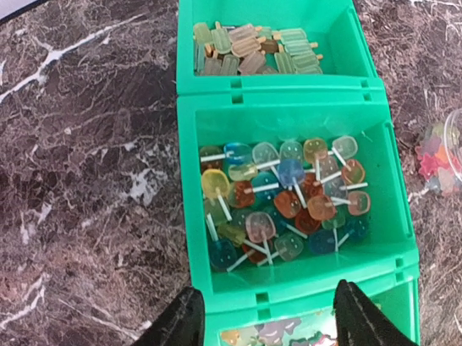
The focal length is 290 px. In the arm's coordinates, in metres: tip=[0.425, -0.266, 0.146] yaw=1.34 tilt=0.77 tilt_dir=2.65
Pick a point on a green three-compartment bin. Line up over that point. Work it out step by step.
Green three-compartment bin: at (273, 109)
Going straight down, the gripper lands at: (233, 269)
Offset right in the picture ≈ 0.018 m
Offset up in the picture ≈ 0.100 m
Picture right, in the arm's axes = (cos(yaw), sin(yaw)) = (cos(1.34), sin(1.34)) = (0.229, 0.973)
Picture up, in the arm's axes = (-sin(yaw), cos(yaw)) = (-0.973, 0.229)
Move = offset right * picture right + offset up * picture up = 0.018 * (0.229, 0.973) + 0.100 * (-0.973, 0.229) = (-0.093, 0.040) m
Target = tip + move = (0.425, -0.266) + (-0.093, 0.040) = (0.332, -0.226) m
Distance to move = sqrt((-0.093)^2 + 0.040^2) = 0.101 m
Lined up before moving (within 0.02 m)? 0.101 >= 0.02, so no
